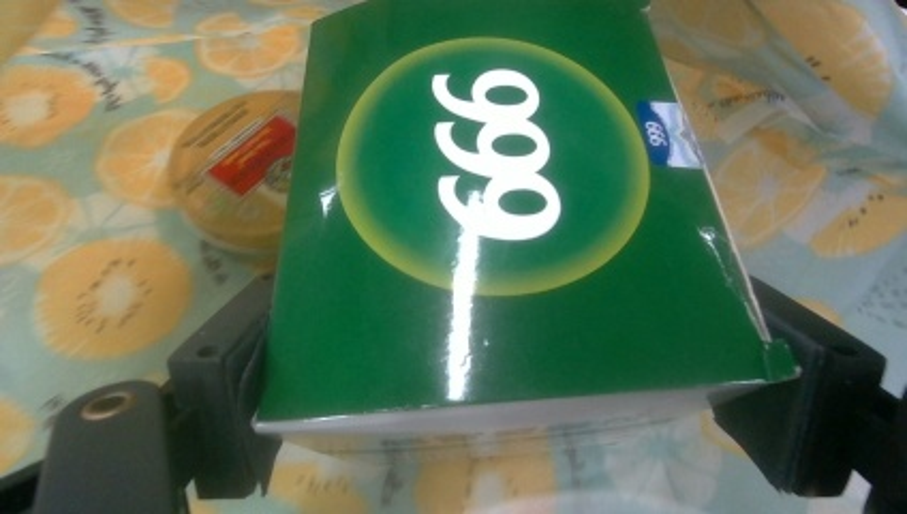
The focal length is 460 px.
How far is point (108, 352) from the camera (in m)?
0.16
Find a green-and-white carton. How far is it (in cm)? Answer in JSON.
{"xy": [514, 296], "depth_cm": 6.0}
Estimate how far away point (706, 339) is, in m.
0.06
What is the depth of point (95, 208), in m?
0.18
